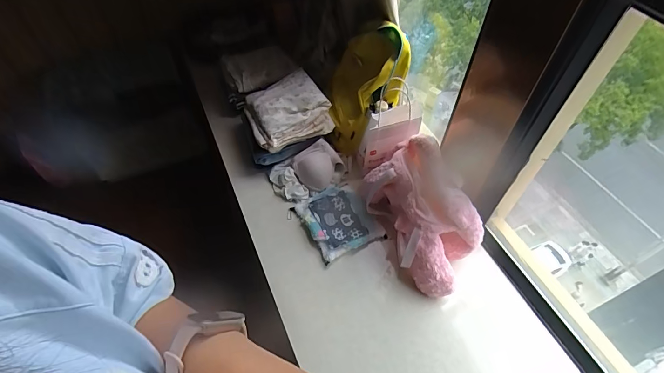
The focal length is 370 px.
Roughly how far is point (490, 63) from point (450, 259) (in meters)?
0.579

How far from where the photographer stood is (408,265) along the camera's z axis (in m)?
0.950

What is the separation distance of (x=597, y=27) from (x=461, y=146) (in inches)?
19.95

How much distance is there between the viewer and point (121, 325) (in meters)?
0.240

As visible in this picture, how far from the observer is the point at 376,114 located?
1042 mm

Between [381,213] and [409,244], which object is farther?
[381,213]

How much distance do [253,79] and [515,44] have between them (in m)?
0.875

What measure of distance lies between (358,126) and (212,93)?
2.541ft

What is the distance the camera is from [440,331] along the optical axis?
905 millimetres

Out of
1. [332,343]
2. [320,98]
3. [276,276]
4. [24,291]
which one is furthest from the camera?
[320,98]

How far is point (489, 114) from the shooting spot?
1061 mm

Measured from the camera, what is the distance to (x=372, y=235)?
1.051 meters

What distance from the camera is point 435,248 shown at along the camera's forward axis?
2.958 ft

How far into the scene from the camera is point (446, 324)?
927mm

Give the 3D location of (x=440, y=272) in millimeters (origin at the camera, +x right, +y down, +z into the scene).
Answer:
(270, 214, 910)

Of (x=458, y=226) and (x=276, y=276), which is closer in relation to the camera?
(x=458, y=226)

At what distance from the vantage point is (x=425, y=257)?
0.906 metres

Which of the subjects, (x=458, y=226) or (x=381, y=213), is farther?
(x=381, y=213)

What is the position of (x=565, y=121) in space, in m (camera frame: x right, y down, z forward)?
(0.590, -0.165, 0.924)

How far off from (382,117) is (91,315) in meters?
0.924

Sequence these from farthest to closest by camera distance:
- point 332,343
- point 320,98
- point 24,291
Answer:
point 320,98, point 332,343, point 24,291

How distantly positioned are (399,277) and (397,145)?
377 millimetres

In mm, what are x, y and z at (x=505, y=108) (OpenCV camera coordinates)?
(510, -229, 1076)
